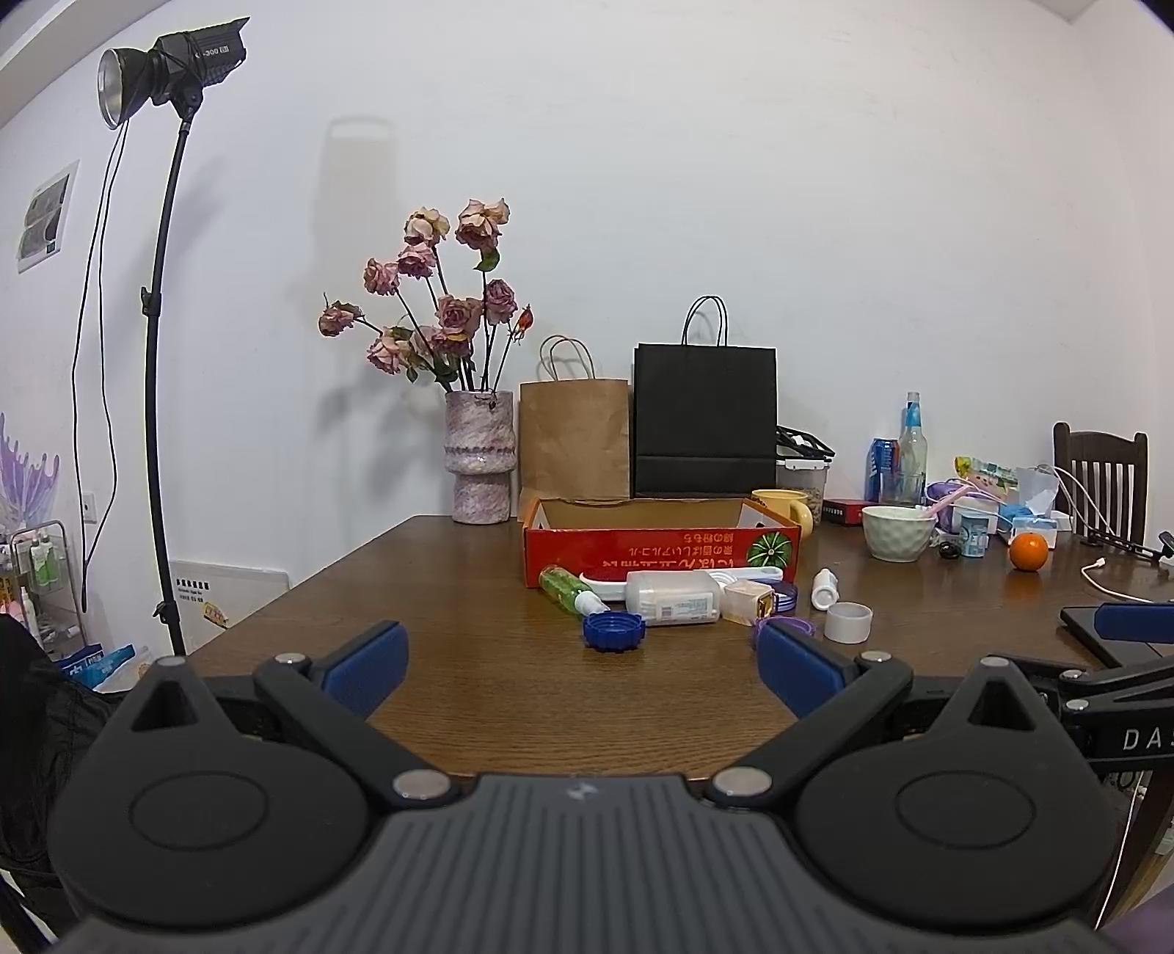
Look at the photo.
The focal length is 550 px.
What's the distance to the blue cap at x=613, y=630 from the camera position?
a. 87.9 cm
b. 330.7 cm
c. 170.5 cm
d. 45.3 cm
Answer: d
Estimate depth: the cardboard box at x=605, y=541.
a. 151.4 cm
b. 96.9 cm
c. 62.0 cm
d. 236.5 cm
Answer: c
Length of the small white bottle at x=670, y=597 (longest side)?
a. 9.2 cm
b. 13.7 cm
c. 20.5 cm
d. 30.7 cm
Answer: a
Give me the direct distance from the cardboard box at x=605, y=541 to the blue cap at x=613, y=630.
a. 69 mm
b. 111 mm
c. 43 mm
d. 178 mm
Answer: d
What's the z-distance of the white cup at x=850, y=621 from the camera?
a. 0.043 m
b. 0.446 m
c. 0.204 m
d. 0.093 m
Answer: b
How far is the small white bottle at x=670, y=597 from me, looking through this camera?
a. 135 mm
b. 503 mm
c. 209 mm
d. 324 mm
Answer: b
